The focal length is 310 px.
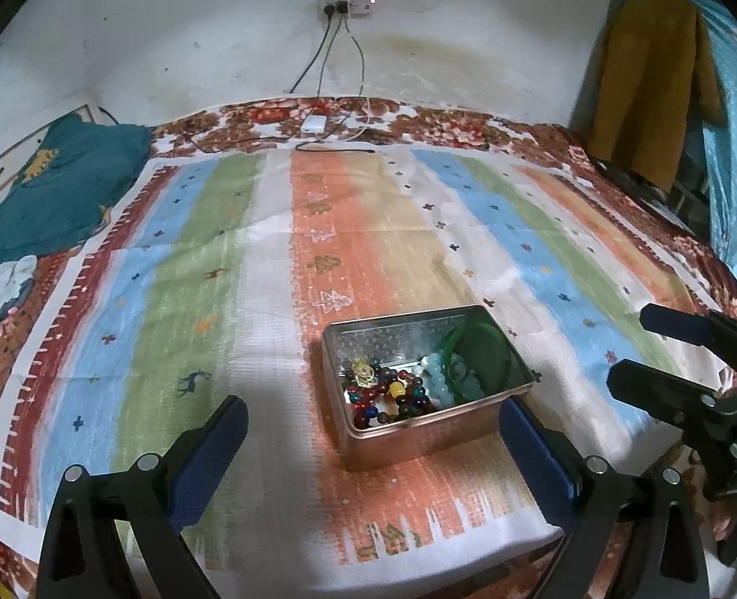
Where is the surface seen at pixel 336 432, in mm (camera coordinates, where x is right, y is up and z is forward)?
(-26, -105, 230)

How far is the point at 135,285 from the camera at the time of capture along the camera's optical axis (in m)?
0.328

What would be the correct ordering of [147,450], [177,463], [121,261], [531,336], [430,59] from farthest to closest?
[430,59], [121,261], [531,336], [147,450], [177,463]

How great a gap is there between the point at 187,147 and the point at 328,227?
61.0cm

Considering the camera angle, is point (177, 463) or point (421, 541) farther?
point (421, 541)

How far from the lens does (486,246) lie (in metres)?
0.451

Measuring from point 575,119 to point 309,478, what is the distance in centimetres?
169.5

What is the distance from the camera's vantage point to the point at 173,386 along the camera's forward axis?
9.24 inches

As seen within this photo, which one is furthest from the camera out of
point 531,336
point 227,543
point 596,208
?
point 596,208

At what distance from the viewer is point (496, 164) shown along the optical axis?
0.800 meters

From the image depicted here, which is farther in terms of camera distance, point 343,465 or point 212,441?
point 343,465

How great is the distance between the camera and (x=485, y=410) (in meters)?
0.194

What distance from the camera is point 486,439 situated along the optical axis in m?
0.229

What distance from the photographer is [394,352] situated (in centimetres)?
27.2

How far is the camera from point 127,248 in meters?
0.390

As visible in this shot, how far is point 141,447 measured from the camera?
0.611 ft

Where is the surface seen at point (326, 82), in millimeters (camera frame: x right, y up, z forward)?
(-148, 762, 890)

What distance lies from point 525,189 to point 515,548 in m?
0.769

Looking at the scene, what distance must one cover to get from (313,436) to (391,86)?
3.747 ft

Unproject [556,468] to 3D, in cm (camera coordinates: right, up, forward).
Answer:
(5.0, -4.4, 6.3)

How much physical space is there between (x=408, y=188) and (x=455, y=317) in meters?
0.398

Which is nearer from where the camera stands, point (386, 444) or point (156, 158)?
point (386, 444)

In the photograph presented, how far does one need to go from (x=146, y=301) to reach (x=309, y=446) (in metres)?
0.269
